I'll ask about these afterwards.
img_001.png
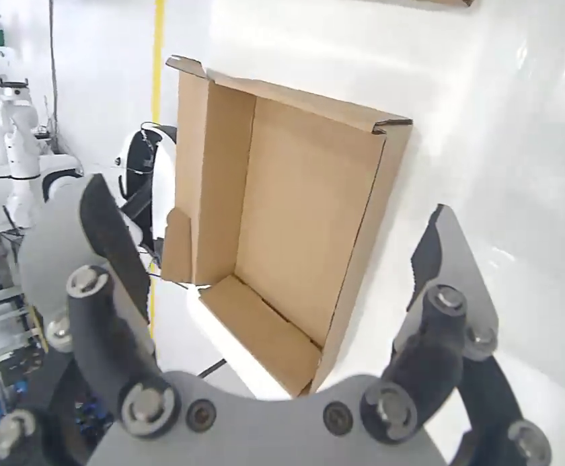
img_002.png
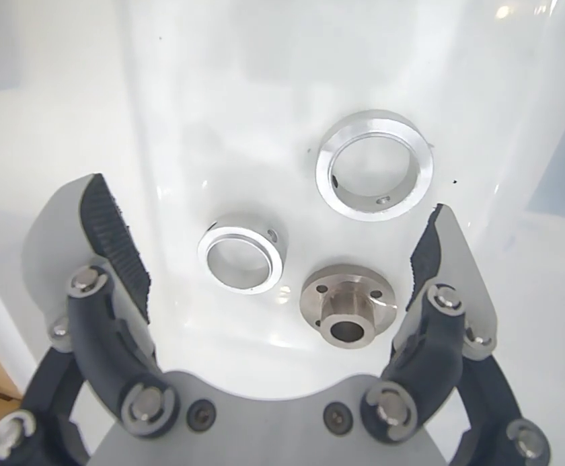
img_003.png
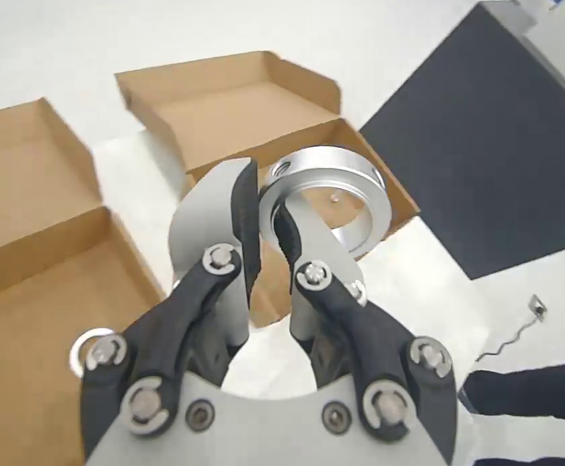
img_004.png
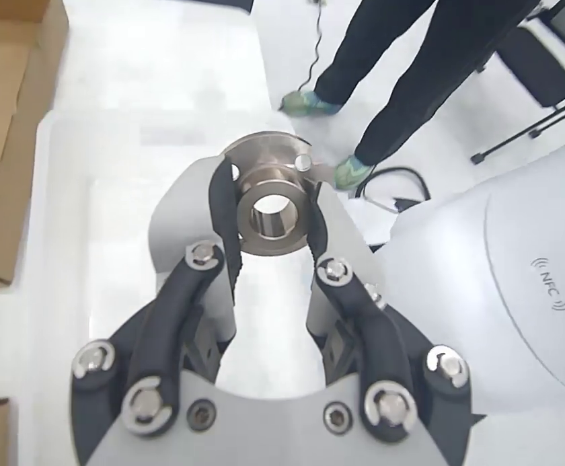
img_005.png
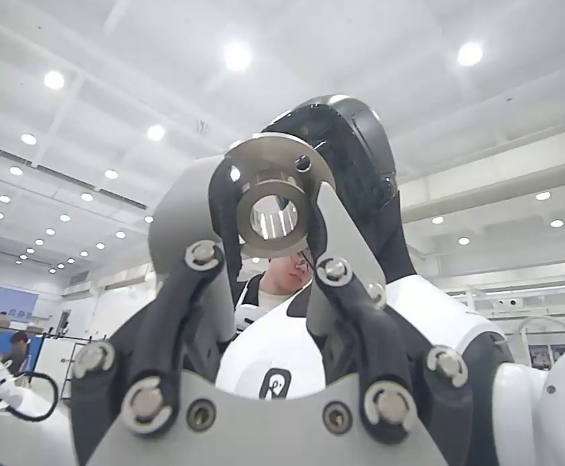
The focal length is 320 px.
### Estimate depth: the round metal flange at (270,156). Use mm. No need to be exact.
130

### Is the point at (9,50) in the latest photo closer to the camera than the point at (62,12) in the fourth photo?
no

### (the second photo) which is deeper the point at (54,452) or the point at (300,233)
point at (300,233)

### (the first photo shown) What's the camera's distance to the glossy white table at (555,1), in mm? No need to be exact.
186

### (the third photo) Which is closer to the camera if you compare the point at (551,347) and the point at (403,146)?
point at (403,146)

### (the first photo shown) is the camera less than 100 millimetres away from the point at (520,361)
no

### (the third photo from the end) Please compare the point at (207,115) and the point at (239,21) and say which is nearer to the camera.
point at (207,115)

